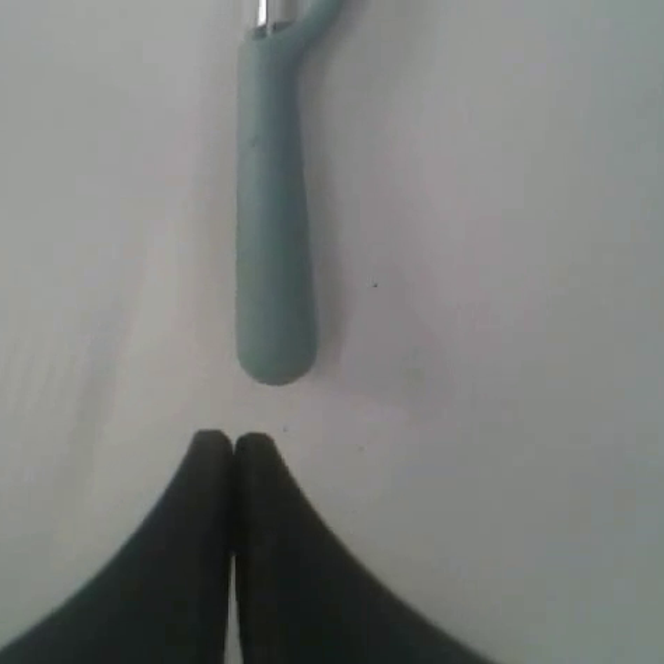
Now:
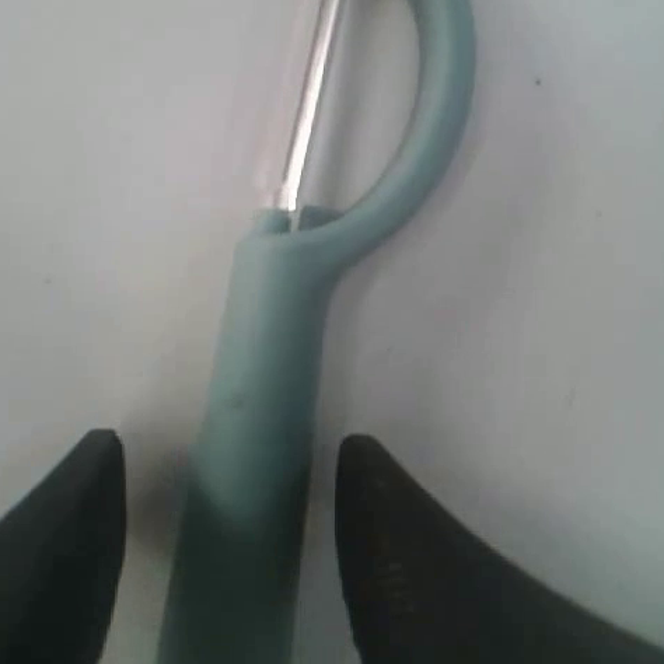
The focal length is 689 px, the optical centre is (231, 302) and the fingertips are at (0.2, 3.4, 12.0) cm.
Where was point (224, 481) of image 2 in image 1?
[259, 193]
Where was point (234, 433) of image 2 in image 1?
[256, 160]
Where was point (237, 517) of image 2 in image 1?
[271, 212]
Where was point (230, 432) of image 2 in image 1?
[254, 159]
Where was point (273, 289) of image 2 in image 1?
[262, 74]
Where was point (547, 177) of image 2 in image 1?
out of view
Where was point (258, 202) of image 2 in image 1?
[245, 27]
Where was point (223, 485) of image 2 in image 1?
[259, 196]
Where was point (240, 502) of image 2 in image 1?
[267, 203]
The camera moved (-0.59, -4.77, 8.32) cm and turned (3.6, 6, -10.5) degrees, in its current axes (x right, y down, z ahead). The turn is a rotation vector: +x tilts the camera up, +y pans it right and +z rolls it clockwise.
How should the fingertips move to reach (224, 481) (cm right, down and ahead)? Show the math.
In image 1: (259, 193)
Lens distortion: small
Corrected for the turn = (259, 193) rotated by (-3.6, -6, 10.5) degrees = (203, 237)
Disparity in y = 237 - 481 = -244 px
Pixels from centre = 237 - 302 = -65 px
Depth = (focal length × move down - pixels from centre × move ahead) / disparity = (689 × (-4.77) - (-65) × 8.32) / (-244) = (-3286.53 - (-540.8)) / (-244) = -2745.73 / (-244) = 11.3 cm
Right of the camera = (x - centre x) × depth / focal length = (224 - 231) × 11.3 / 689 = -0.1 cm
Down from the camera = (y - centre y) × depth / focal length = (481 - 302) × 11.3 / 689 = 2.9 cm
From the fingertips = (right, down, depth) - fingertips = (-0.1, 2.9, 11.3) - (0.2, 3.4, 12.0) = (-0.3, -0.5, -0.7) cm
Would closing now pinch that exact spot? yes
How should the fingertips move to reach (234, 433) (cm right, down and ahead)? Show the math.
In image 1: (256, 160)
Lens distortion: small
Corrected for the turn = (256, 160) rotated by (-3.6, -6, 10.5) degrees = (206, 205)
Disparity in y = 205 - 433 = -228 px
Pixels from centre = 205 - 302 = -97 px
Depth = (focal length × move down - pixels from centre × move ahead) / disparity = (689 × (-4.77) - (-97) × 8.32) / (-228) = (-3286.53 - (-807.04)) / (-228) = -2479.49 / (-228) = 10.9 cm
Right of the camera = (x - centre x) × depth / focal length = (234 - 231) × 10.9 / 689 = 0.0 cm
Down from the camera = (y - centre y) × depth / focal length = (433 - 302) × 10.9 / 689 = 2.1 cm
From the fingertips = (right, down, depth) - fingertips = (0.0, 2.1, 10.9) - (0.2, 3.4, 12.0) = (-0.2, -1.3, -1.1) cm
Would closing now pinch that exact spot? maybe
